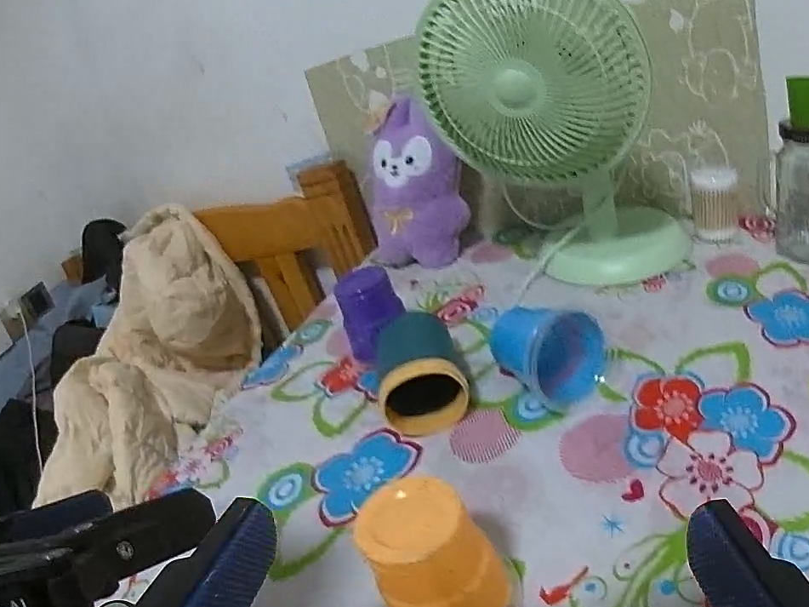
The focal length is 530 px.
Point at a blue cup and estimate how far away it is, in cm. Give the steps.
Pixel: (576, 346)
Endpoints: (509, 310), (596, 385)
Size in pixels = √((596 − 509)² + (385 − 310)²) = 115 px
True size ≈ 8.8 cm
Depth = focal length × true size / size in pixels = 530 × 8.8 / 115 = 40.6 cm
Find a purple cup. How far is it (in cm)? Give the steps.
Pixel: (367, 303)
Endpoints: (343, 322), (403, 304)
Size in pixels = √((403 − 343)² + (322 − 304)²) = 63 px
True size ≈ 5.8 cm
Depth = focal length × true size / size in pixels = 530 × 5.8 / 63 = 48.8 cm
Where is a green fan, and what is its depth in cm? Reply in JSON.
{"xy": [533, 61], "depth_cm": 37.1}
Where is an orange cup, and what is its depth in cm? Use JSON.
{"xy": [443, 584], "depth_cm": 22.1}
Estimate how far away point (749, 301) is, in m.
0.433
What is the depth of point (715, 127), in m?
0.537
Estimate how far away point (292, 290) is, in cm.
86.1
